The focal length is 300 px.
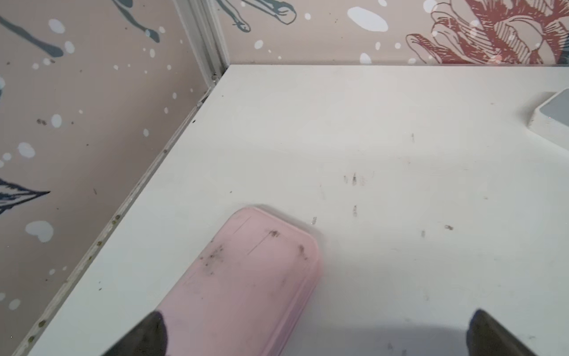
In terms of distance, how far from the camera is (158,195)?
1.144 ft

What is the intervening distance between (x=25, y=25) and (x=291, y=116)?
275 millimetres

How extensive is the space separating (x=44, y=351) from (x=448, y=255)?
33.1cm

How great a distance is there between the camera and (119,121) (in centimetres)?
40.0

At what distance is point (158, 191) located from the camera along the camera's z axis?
0.35m

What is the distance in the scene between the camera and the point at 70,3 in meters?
0.33

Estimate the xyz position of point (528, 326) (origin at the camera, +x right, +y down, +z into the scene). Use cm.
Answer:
(17.1, 9.7, 20.0)

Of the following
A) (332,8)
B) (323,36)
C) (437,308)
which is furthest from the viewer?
(323,36)

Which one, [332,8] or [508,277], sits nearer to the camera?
[508,277]

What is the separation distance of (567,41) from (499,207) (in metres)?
0.31

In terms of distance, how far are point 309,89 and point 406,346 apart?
0.32 m

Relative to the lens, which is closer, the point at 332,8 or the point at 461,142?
the point at 461,142

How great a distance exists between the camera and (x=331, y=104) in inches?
15.50

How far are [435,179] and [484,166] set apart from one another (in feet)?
0.17

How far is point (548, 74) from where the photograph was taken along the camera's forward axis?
35.0 centimetres

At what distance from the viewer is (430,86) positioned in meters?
0.38

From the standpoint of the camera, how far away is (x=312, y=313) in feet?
0.78

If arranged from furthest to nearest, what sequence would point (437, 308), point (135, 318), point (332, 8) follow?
point (332, 8), point (135, 318), point (437, 308)

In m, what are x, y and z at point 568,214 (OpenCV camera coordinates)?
(0.249, 0.030, 0.239)

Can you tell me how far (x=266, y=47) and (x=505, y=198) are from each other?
0.42 meters

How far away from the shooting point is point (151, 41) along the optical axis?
1.411ft

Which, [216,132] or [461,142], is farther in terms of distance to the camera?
[216,132]

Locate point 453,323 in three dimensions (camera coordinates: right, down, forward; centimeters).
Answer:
(12.3, 9.7, 21.2)
